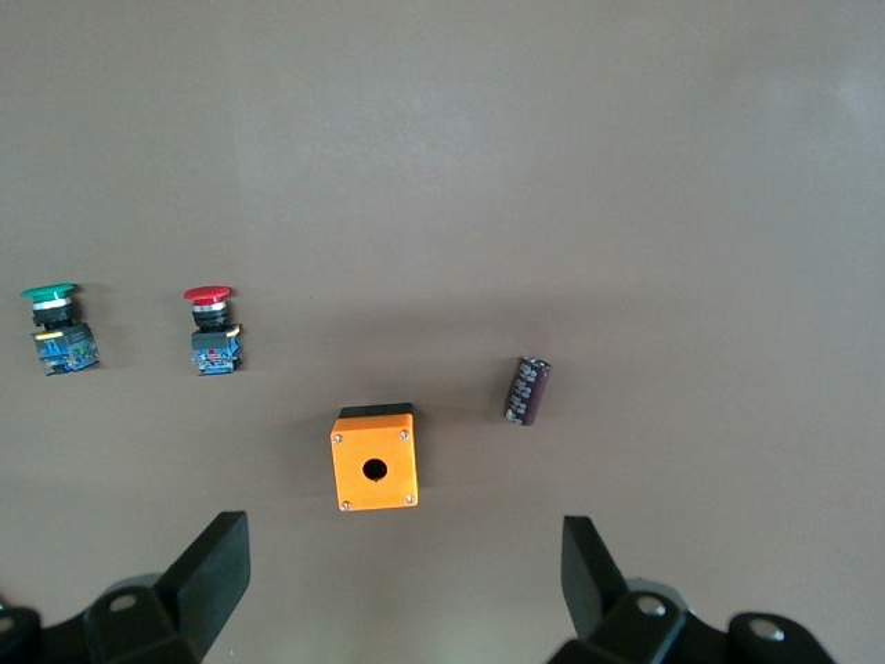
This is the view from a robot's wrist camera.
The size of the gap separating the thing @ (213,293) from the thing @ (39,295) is 10.4 cm.
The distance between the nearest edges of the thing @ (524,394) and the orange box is 8.9 cm.
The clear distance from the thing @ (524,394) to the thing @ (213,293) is 27.4 cm.
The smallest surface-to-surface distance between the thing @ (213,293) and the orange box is 14.7 cm.
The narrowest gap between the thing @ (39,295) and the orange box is 26.4 cm.
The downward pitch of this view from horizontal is 77°.
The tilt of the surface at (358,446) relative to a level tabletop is 1°.
